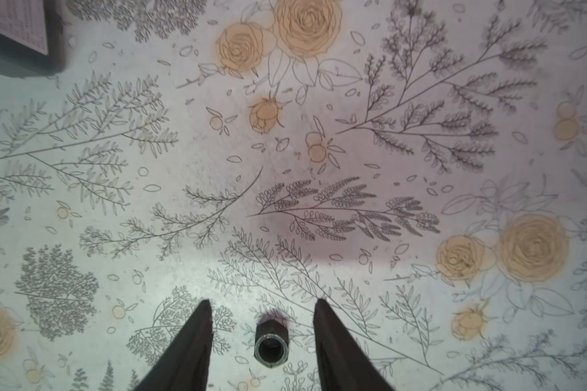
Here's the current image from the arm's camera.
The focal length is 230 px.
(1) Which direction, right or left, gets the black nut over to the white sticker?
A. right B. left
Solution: B.
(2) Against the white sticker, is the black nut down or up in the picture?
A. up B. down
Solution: B.
